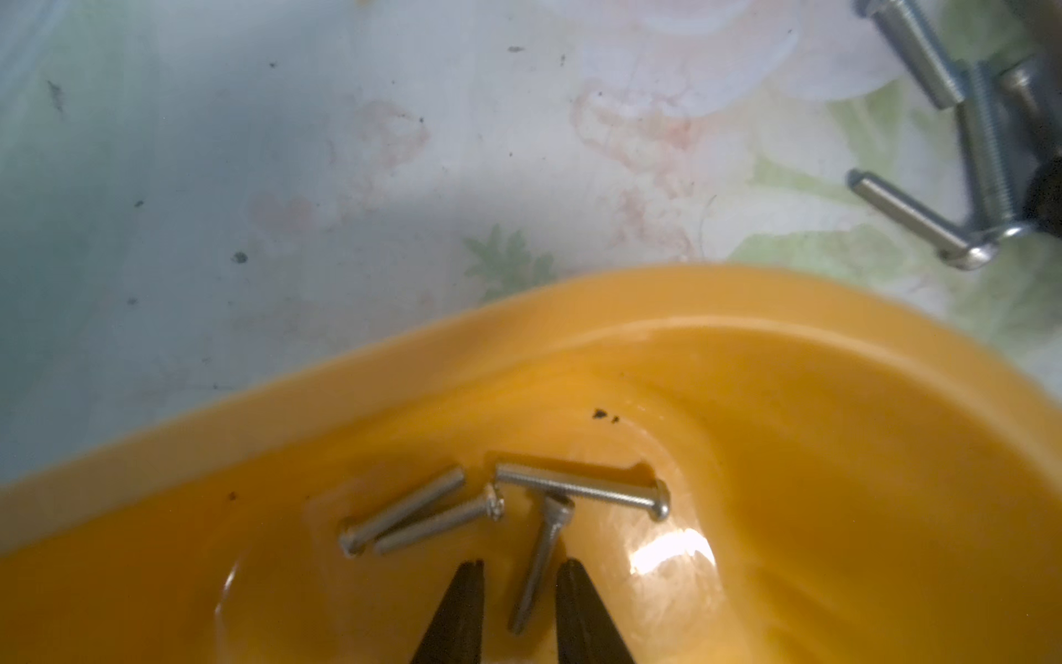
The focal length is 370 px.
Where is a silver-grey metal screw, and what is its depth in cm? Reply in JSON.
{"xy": [650, 499], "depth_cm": 8.8}
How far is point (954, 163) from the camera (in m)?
0.094
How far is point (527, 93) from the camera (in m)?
0.092
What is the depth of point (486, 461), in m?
0.090
